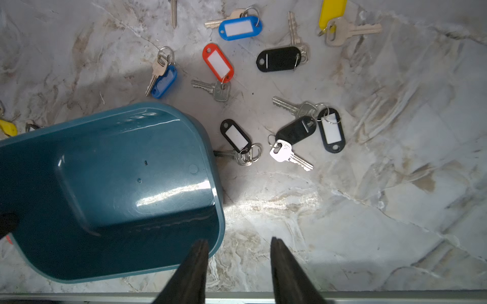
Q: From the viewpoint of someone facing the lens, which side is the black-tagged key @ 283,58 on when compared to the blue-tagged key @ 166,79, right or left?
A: left
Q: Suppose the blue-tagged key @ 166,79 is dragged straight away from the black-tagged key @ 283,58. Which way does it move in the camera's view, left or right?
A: left
